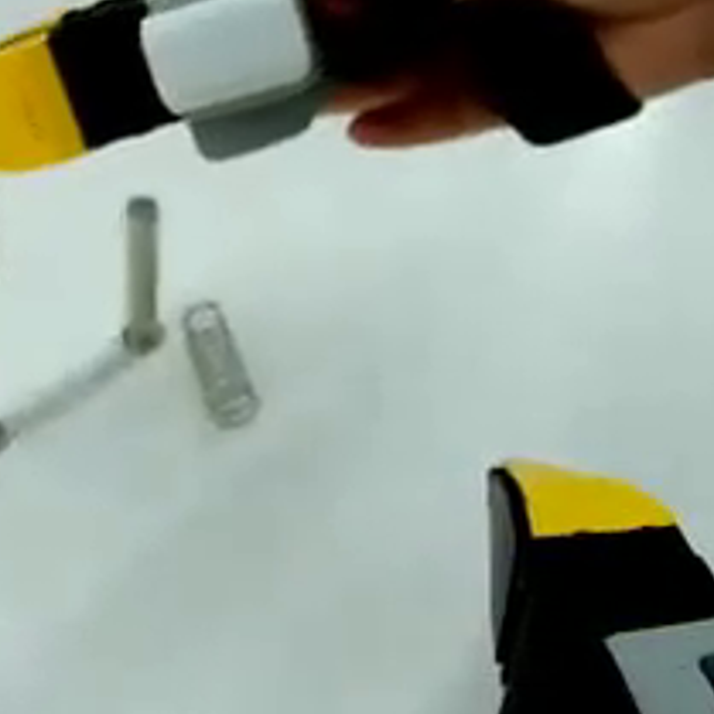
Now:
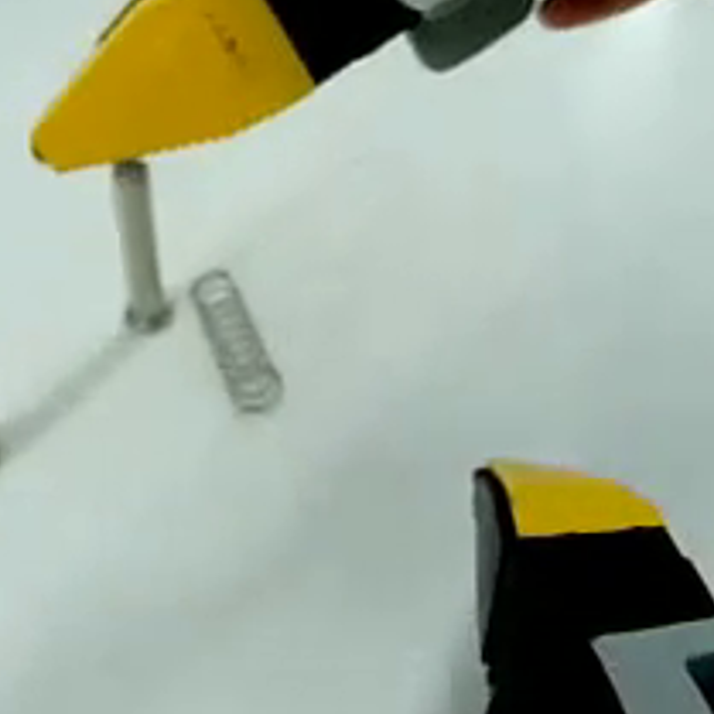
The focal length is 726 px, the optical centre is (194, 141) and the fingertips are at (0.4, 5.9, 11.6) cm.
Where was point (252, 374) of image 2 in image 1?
[232, 395]
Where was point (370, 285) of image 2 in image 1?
[345, 329]
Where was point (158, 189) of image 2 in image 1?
[166, 227]
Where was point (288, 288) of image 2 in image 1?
[271, 324]
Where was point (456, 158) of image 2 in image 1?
[435, 224]
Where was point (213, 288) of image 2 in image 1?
[203, 317]
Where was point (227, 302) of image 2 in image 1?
[214, 330]
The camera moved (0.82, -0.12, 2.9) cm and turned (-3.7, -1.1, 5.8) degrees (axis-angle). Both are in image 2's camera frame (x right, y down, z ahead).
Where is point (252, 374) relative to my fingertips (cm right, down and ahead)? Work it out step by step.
In image 1: (232, 395)
Lens distortion: too large to triangulate
Depth ≈ 20.2 cm
Right of the camera ≈ 1.7 cm
Down from the camera ≈ 6.8 cm
Offset = (right, down, depth) - fingertips = (1.7, 6.8, 20.2) - (0.4, 5.9, 11.6) = (1.3, 0.9, 8.6) cm
Between the fingers? no
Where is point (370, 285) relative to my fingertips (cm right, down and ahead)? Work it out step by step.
In image 1: (345, 329)
Lens distortion: too large to triangulate
Depth ≈ 24.5 cm
Right of the camera ≈ 6.1 cm
Down from the camera ≈ 5.0 cm
Offset = (right, down, depth) - fingertips = (6.1, 5.0, 24.5) - (0.4, 5.9, 11.6) = (5.7, -0.9, 12.9) cm
Between the fingers? no
